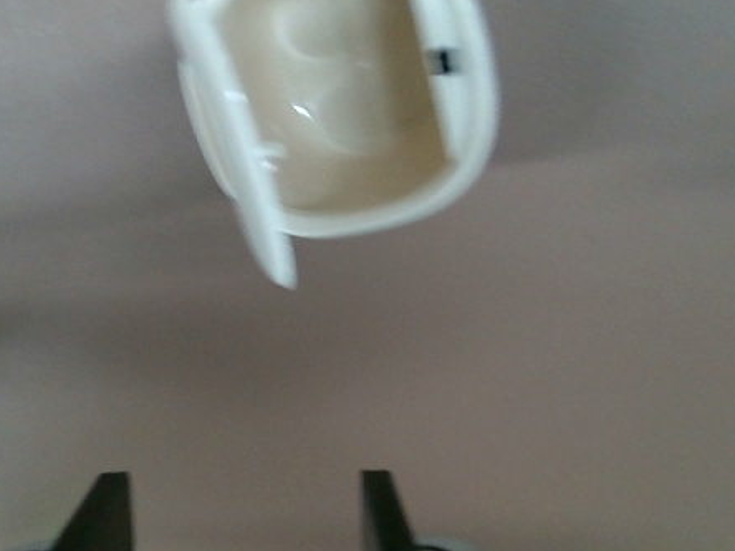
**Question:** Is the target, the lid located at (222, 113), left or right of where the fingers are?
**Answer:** left

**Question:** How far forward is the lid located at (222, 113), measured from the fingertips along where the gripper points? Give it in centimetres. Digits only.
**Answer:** 14.4

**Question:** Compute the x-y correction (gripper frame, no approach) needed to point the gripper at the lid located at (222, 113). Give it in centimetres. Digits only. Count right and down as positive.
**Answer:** [-2.1, -10.2]

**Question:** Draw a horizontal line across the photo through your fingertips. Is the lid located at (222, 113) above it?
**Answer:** yes

